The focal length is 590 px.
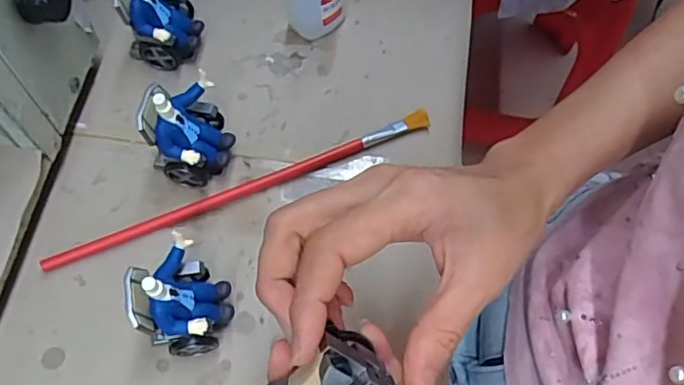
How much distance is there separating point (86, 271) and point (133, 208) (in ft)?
0.161

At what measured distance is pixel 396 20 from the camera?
17.82 inches

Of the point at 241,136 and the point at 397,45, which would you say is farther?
the point at 397,45

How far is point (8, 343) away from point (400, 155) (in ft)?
0.872

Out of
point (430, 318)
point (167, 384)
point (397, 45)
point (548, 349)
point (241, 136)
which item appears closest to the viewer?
point (430, 318)

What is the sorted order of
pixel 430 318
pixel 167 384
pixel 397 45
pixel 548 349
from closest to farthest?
pixel 430 318
pixel 167 384
pixel 548 349
pixel 397 45

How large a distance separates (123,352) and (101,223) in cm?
8.4

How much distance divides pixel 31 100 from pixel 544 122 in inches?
11.13

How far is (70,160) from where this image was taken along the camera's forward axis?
0.385m

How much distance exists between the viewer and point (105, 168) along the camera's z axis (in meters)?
0.385

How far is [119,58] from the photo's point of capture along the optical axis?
0.423m

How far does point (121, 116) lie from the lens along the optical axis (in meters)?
0.402

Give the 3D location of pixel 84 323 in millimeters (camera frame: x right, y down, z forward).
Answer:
(-153, 78, 342)

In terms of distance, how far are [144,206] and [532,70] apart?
112.4 cm

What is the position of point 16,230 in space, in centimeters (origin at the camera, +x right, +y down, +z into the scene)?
(-19.1, 2.3, 34.0)

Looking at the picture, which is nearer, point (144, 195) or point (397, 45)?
point (144, 195)

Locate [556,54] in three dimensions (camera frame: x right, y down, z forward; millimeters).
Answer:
(480, -307, 1370)

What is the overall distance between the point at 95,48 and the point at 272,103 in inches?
4.90

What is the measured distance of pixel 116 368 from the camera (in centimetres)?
33.1

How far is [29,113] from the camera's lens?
33.5 centimetres

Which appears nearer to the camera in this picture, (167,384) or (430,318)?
(430,318)

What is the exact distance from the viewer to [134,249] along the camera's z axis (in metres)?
0.360

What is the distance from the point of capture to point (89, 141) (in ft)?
1.289
